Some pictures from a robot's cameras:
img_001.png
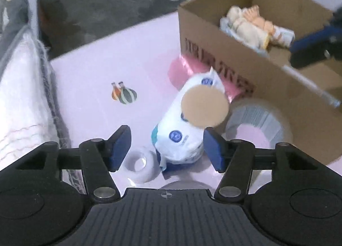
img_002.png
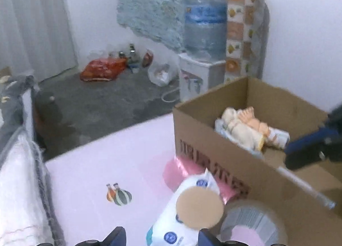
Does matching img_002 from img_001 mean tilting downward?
no
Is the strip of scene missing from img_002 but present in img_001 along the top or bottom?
bottom
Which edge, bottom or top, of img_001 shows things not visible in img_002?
bottom
